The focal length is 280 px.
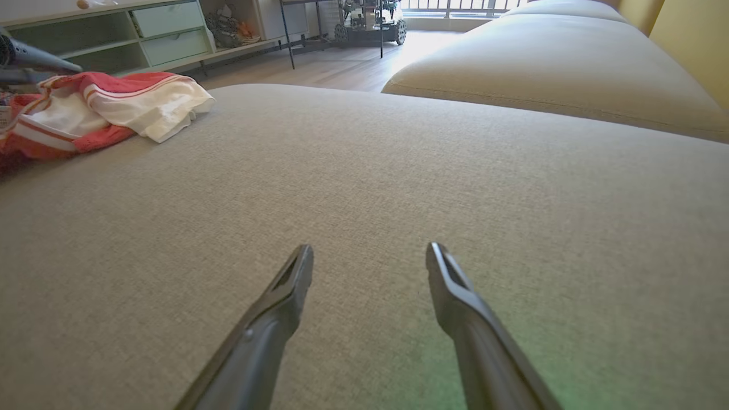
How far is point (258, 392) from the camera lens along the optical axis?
0.209 ft

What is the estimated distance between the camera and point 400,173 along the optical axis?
0.607ft

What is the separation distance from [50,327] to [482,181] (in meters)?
0.24

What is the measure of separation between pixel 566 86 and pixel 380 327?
1.685 feet

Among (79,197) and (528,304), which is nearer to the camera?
(528,304)

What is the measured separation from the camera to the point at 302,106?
312mm

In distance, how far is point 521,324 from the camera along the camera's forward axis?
0.344 feet

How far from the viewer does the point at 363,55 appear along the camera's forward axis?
95.11 inches

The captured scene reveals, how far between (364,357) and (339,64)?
2489mm

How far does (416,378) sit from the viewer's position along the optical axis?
9.6 centimetres

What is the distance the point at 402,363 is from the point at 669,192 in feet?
0.61

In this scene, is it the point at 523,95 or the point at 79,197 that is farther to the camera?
the point at 523,95

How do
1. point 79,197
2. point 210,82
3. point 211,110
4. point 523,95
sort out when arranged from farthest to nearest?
1. point 210,82
2. point 523,95
3. point 211,110
4. point 79,197

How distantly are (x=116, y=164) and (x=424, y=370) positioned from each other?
29.6 centimetres

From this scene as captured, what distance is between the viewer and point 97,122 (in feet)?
0.92

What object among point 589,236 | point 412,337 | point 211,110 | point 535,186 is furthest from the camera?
point 211,110

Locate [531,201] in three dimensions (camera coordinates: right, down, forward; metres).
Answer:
(0.092, -0.014, 0.154)

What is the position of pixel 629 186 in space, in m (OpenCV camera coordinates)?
(0.155, -0.024, 0.160)

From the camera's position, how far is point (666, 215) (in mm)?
140

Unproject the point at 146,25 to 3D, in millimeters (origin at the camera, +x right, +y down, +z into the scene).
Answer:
(-1271, -1179, 1569)

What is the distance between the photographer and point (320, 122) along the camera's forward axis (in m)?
0.27

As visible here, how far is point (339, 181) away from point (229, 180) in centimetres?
8.0
